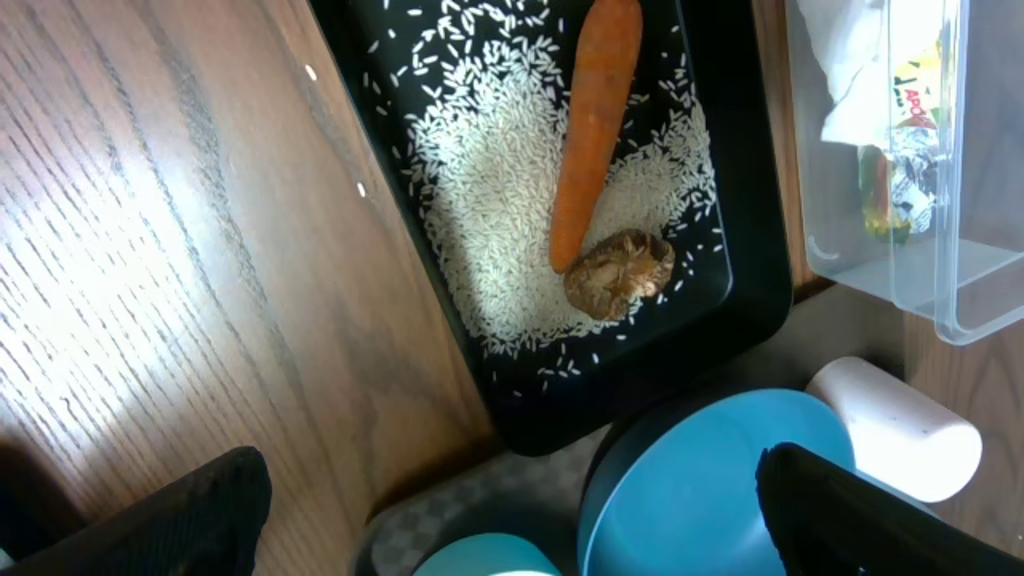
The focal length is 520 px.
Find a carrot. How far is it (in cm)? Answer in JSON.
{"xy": [613, 26], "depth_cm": 23.4}
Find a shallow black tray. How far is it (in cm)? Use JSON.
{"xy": [695, 330], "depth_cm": 32.6}
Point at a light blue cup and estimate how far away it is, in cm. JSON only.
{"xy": [471, 551], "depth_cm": 30.2}
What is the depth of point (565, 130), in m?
0.266
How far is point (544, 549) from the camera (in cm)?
34.8
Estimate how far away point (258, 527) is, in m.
0.093
